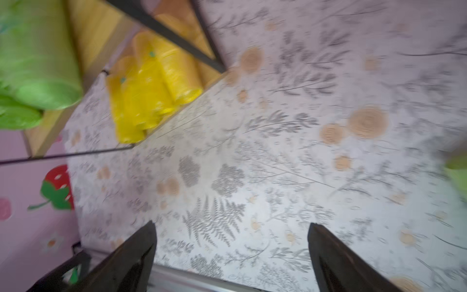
Input: Under the convention that brightness falls off with distance from the lens in a depth image, which object shows up more brightly, the green roll at (39, 73) or the yellow plastic roll at (129, 135)?
Output: the green roll
Input: With two side-by-side cameras at this spot, which would have the bigger pixel offset between views: the green roll at (39, 73) or the yellow plastic roll at (129, 135)?
Output: the green roll
Input: On a centred gripper, which side is a bumper pad against the green roll at (39, 73) least needed, right or left?
Output: right
Input: To set a cup down right next to the green roll at (39, 73), which side of the image should it go on, left or right?
Output: left
